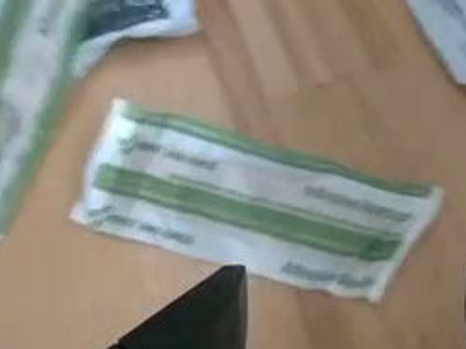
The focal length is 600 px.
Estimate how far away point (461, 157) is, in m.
0.156
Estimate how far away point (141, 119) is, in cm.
15.6
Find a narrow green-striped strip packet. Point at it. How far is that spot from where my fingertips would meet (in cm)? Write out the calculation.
Where the fingertips would meet: at (366, 286), depth ≈ 10.9 cm
Narrow green-striped strip packet: at (257, 200), depth ≈ 15.0 cm
Ahead = object depth − fingertip depth = 15.0 − 10.9 = 4.1 cm
Right of the fingertips ≈ -2.3 cm
Down from the fingertips ≈ -1.4 cm
Straight-line distance = √(ahead² + right² + down²) = √(4.1² + (-2.3)² + (-1.4)²) = 4.9 cm
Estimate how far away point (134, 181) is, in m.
0.151
